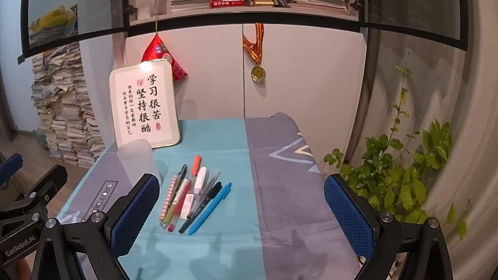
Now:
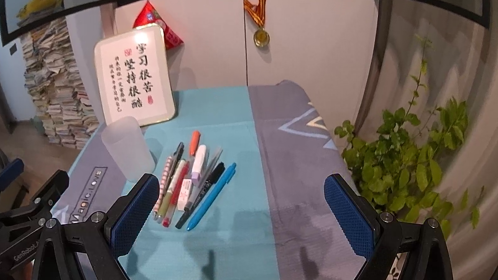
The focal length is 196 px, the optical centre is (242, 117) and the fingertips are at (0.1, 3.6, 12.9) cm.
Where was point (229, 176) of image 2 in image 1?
[225, 193]
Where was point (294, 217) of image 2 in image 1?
[278, 227]
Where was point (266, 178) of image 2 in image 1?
[257, 196]
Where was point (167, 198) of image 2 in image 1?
[172, 209]
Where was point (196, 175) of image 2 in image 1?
[198, 191]
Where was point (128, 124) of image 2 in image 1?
[141, 146]
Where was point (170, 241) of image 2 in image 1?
[171, 242]
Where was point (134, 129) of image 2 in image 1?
[146, 150]
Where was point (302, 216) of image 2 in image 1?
[285, 226]
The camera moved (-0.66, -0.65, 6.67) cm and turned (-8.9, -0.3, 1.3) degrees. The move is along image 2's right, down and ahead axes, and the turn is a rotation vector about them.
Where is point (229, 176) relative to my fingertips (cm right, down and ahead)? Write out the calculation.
Same point in image 1: (225, 193)
Lens distortion: too large to triangulate
Depth ≈ 30.8 cm
Right of the camera ≈ -2.0 cm
Down from the camera ≈ 9.5 cm
From the fingertips = (right, down, depth) − fingertips = (-2.0, 9.5, 30.8) − (0.1, 3.6, 12.9) = (-2.1, 5.9, 17.9) cm
Between the fingers? no
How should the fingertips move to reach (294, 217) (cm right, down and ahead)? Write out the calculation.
Same point in image 1: (278, 227)
Lens distortion: too large to triangulate
Depth ≈ 24.3 cm
Right of the camera ≈ 7.3 cm
Down from the camera ≈ 14.0 cm
From the fingertips = (right, down, depth) − fingertips = (7.3, 14.0, 24.3) − (0.1, 3.6, 12.9) = (7.2, 10.4, 11.4) cm
Between the fingers? no
